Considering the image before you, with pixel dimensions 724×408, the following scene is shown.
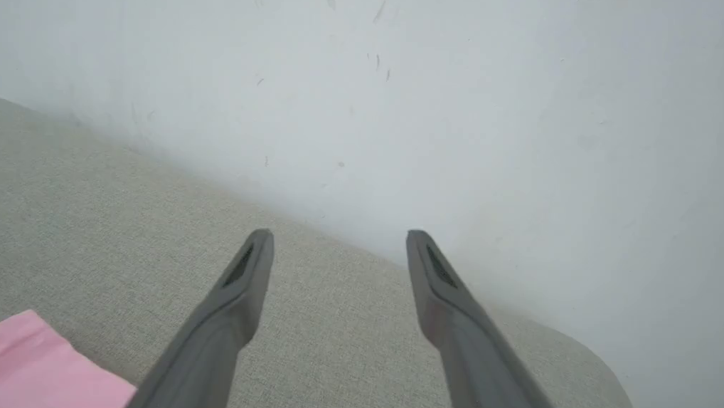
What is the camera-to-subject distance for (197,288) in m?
0.316

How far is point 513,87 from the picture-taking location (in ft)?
1.351

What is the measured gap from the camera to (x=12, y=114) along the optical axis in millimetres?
440

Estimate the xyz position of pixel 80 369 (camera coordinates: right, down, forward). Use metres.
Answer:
(-0.191, 0.113, 0.223)

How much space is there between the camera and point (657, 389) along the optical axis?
0.606 metres

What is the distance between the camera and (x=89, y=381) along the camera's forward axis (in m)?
0.217

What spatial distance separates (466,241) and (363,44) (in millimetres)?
325

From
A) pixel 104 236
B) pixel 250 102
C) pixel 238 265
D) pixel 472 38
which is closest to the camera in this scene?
pixel 238 265

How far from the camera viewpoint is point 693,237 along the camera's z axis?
453mm

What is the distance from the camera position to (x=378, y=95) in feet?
1.505

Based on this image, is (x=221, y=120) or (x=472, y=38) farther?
(x=221, y=120)

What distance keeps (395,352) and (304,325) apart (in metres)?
0.091

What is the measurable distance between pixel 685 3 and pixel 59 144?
0.722 m

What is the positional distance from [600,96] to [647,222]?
18.7 centimetres

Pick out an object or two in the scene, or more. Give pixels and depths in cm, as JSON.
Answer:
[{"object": "garment", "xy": [10, 388], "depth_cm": 20.1}]

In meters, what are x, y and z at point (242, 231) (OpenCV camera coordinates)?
(-0.139, 0.032, 0.400)

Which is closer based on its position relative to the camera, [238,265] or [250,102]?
[238,265]

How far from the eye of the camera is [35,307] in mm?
253
